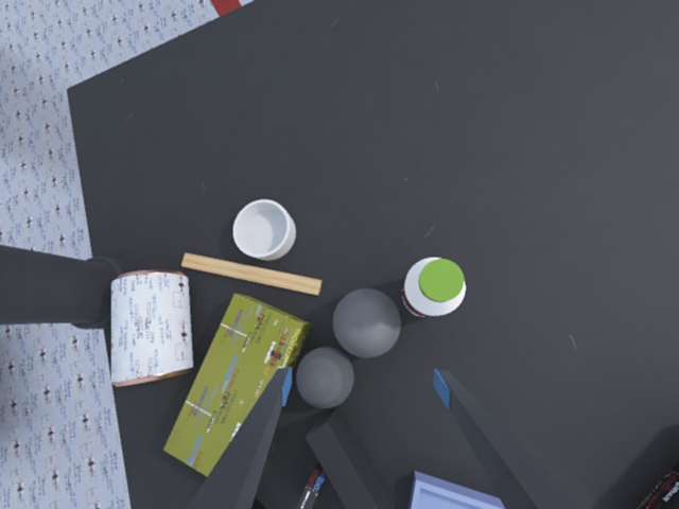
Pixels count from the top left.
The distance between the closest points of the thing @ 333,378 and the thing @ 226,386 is 0.011 meters.
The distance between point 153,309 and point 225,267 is 0.090 meters.
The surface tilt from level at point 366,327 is 9°.
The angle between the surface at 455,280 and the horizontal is 0°.
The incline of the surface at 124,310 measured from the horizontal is 3°.
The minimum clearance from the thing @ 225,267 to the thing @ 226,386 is 0.018 meters.
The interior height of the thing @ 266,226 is 0.023 meters.
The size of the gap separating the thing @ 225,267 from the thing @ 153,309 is 0.014 meters.
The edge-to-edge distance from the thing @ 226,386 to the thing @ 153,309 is 0.013 meters.
